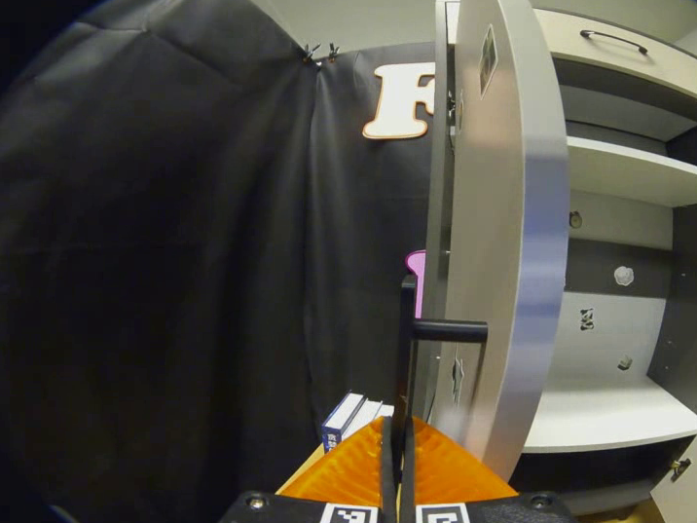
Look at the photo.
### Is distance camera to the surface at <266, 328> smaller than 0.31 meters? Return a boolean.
False

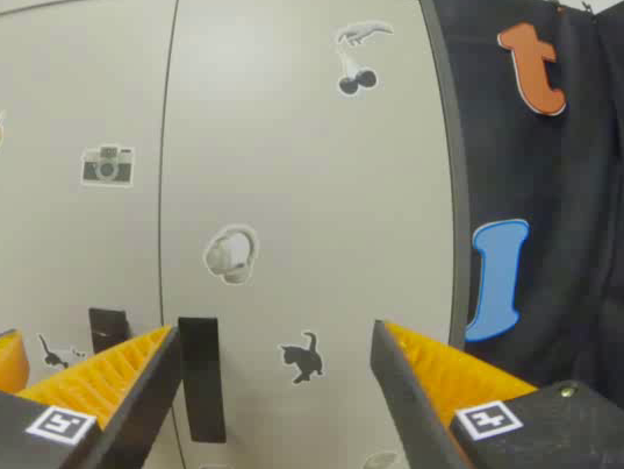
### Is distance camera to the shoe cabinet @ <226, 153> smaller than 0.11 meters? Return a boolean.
False

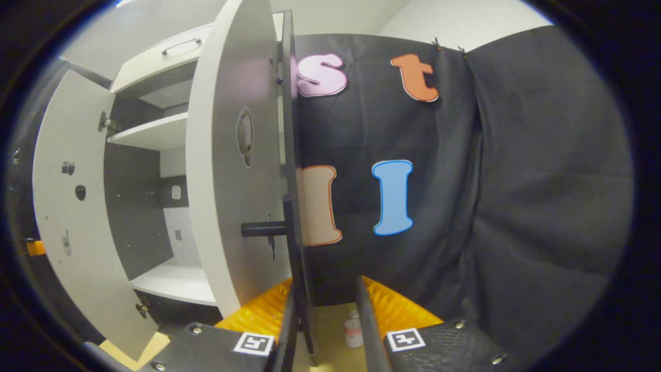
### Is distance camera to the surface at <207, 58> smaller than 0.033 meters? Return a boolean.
False

